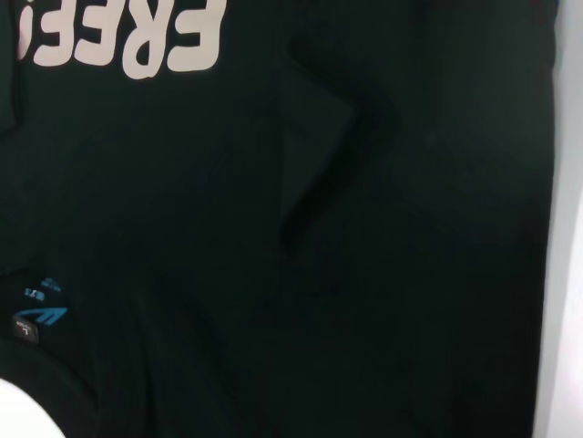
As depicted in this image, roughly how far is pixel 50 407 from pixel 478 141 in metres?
0.25

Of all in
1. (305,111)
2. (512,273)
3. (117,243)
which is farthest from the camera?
(117,243)

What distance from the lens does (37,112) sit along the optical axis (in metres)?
0.35

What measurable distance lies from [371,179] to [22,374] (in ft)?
0.72

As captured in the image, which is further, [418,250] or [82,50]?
[82,50]

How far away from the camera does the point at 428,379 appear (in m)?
0.20

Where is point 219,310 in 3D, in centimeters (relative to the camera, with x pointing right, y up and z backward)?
(-3.5, -4.2, -25.5)

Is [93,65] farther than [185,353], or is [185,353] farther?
[93,65]

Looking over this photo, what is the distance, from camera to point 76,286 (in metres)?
0.30

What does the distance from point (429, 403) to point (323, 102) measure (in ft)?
0.41

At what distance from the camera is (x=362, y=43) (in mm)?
244

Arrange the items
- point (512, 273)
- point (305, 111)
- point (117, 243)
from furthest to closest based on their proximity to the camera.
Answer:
point (117, 243)
point (305, 111)
point (512, 273)

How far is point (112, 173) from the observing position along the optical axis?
306mm

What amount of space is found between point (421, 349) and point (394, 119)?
0.306 feet

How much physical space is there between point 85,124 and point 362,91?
17.4cm

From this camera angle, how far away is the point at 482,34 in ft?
0.72

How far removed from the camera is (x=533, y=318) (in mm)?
192

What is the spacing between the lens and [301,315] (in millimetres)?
235

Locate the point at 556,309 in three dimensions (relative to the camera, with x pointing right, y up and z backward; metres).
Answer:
(0.088, -0.030, -0.190)

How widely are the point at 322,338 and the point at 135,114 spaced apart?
0.17 metres

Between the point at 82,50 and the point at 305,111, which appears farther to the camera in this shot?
the point at 82,50

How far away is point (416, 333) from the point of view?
210 mm

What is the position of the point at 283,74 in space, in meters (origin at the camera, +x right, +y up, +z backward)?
(-0.006, 0.066, -0.250)
